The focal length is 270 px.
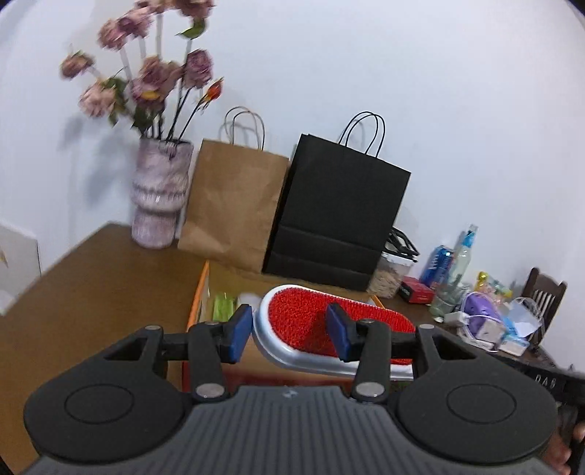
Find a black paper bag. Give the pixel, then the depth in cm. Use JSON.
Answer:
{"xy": [337, 215], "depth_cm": 57.8}

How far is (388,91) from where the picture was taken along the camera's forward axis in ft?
1.894

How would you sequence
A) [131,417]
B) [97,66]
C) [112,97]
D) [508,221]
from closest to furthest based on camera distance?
[131,417] → [112,97] → [97,66] → [508,221]

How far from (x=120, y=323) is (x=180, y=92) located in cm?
40.2

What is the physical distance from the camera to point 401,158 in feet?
2.123

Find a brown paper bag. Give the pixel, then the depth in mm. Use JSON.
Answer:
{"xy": [234, 204], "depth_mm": 589}

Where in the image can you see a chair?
(542, 295)

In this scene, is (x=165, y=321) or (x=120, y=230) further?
(x=120, y=230)

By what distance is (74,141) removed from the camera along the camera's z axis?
536mm

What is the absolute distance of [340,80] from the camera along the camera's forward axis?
560mm

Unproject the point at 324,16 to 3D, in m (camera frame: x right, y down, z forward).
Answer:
(0.080, -0.555, 0.490)

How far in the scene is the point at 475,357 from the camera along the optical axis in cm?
6.8

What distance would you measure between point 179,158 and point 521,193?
108.7 cm

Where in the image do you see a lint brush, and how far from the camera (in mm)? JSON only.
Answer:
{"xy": [293, 310], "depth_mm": 153}

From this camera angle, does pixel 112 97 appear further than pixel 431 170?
No

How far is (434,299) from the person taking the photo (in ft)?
2.247

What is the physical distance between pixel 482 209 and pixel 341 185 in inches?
21.33

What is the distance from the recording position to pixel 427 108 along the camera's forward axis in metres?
0.598

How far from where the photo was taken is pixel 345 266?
24.39 inches

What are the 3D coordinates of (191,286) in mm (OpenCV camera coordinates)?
(-188, 80, 487)

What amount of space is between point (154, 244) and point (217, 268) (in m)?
0.215
